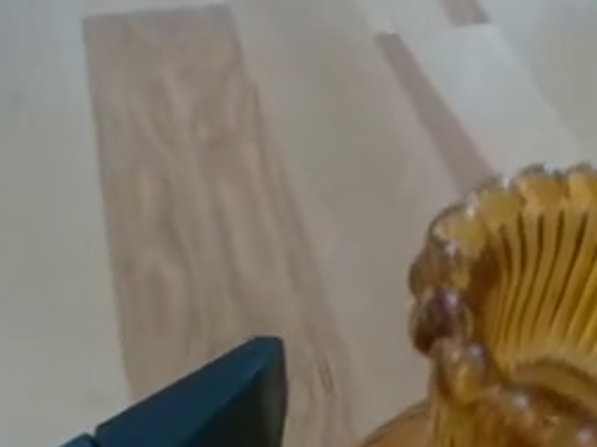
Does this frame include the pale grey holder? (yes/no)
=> no
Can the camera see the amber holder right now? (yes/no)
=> yes
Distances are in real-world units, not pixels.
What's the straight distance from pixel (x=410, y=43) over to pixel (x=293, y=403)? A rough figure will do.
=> about 0.15 m
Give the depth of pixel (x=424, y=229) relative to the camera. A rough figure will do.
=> about 0.21 m
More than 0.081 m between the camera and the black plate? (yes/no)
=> I can't answer that: there isn't a black plate in the photo.
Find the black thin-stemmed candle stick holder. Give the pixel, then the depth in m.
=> I can't find the black thin-stemmed candle stick holder in this picture.
